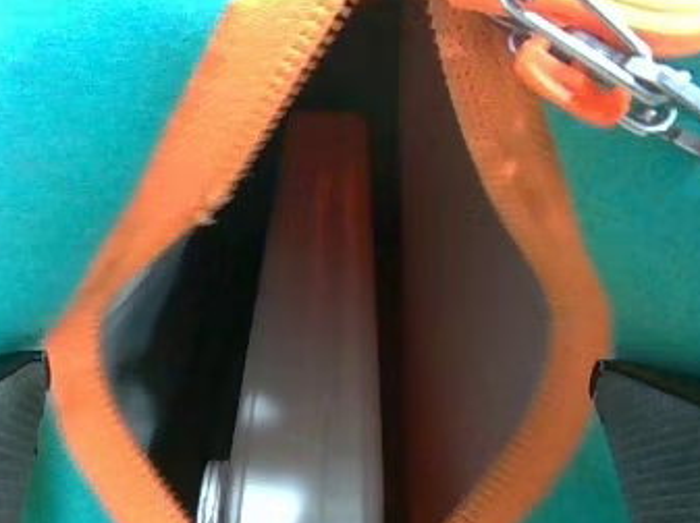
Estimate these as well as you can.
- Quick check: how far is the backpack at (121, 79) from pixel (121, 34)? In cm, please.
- 0.4 centimetres.
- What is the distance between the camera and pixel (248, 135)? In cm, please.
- 8.8 centimetres.
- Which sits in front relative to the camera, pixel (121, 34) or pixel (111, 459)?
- Pixel (121, 34).
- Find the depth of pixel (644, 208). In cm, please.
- 8.4 centimetres.
